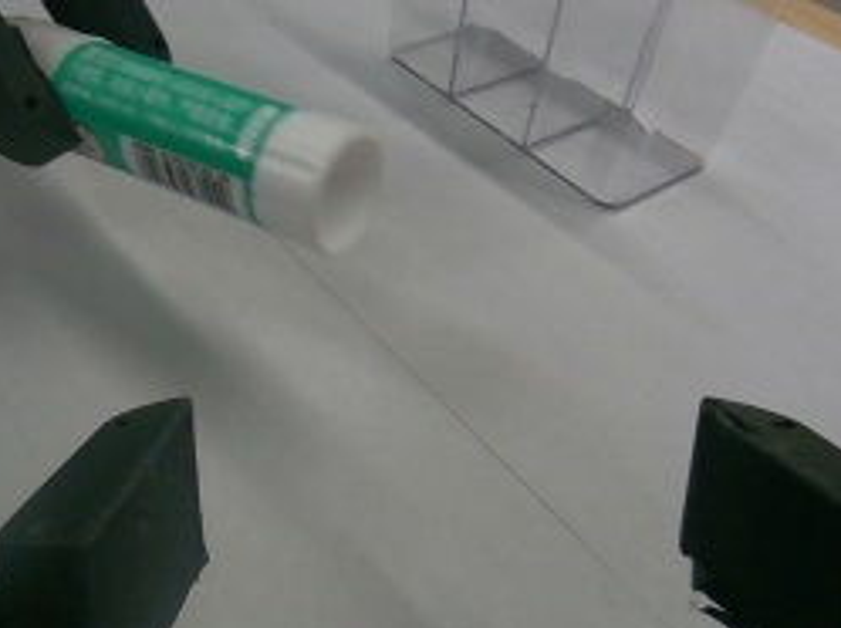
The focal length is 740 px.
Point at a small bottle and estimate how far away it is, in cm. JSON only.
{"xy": [282, 163], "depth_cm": 13.9}
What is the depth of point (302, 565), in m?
0.16
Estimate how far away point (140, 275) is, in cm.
21.5
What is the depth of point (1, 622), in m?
0.07
